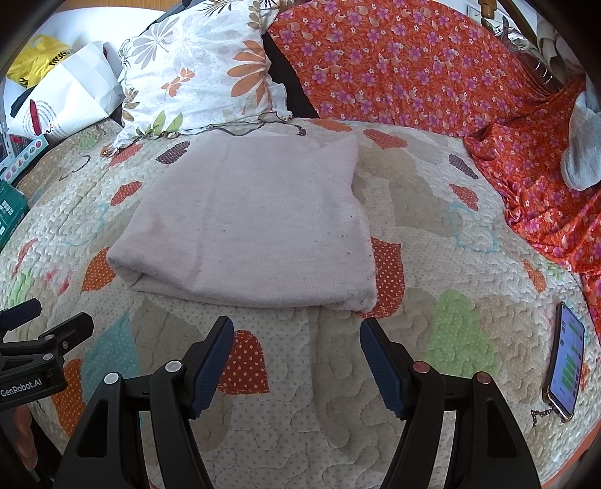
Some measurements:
**Question:** Give me the depth of pixel [450, 214]. (Unit: millimeters) A rough figure will do. Tell me briefly.
**Answer:** Looks like 259 mm.

**Question:** Where in the image do you see a floral pillow, and how far from the camera (in millimeters)?
**Answer:** [203, 71], 330 mm

**Question:** Find the quilted bedspread and give the pixel.
**Answer:** [285, 406]

**Question:** I'd like the distance from the camera to the pale pink garment @ [247, 222]. (Unit: millimeters) A rough figure will do. Tell me briefly.
**Answer:** 178 mm or so.

